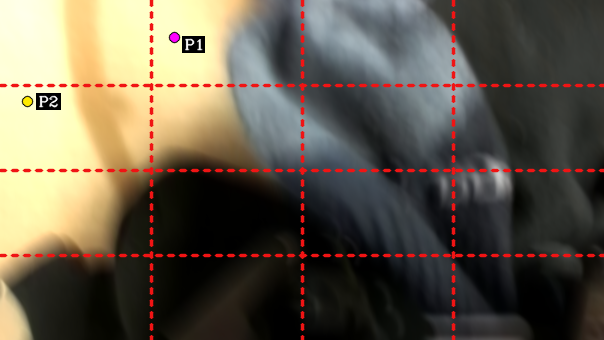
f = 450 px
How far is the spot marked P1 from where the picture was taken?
17.0 cm

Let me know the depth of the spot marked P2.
17.7 cm

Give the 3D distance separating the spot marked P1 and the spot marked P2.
6.1 cm

